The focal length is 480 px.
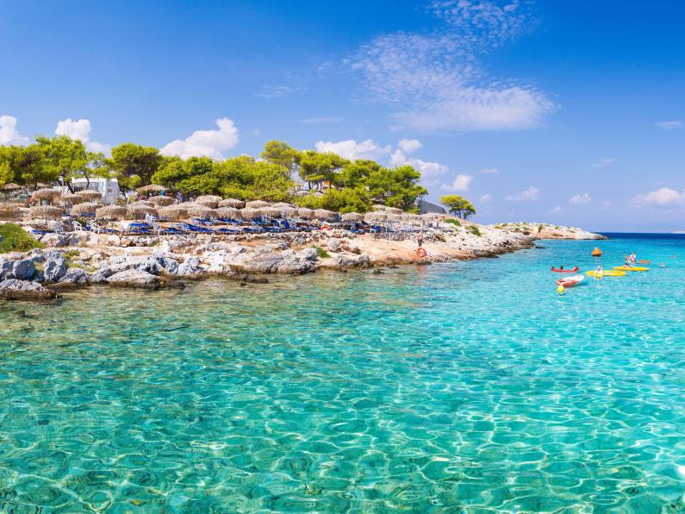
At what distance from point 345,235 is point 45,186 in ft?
139

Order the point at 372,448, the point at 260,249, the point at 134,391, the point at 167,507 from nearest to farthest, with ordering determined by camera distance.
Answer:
the point at 167,507 → the point at 372,448 → the point at 134,391 → the point at 260,249

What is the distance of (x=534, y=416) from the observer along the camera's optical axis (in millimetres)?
8913

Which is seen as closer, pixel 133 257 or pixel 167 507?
pixel 167 507

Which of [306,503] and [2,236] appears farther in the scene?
[2,236]

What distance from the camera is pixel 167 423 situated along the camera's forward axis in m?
8.16

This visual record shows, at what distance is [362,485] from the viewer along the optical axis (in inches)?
254

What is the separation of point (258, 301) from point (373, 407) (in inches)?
481

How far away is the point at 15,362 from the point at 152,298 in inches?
372

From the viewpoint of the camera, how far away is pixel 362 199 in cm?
7090

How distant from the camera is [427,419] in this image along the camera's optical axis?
8.69 metres

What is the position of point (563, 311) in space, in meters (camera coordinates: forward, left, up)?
(19.91, -8.97, -2.23)

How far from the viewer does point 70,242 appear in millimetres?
30885

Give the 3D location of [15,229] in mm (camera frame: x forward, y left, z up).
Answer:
(29266, 20831, 1729)

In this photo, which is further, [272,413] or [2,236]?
[2,236]

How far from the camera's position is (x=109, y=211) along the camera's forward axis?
128ft

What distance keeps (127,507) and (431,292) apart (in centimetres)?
1999

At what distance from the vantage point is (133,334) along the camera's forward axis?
1438cm

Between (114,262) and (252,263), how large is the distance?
8.31 metres

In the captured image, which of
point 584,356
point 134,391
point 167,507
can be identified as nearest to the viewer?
point 167,507

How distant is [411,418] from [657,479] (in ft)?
11.9

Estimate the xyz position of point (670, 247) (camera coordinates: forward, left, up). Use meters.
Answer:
(82.18, -54.25, 1.50)

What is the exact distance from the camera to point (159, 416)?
8421 mm
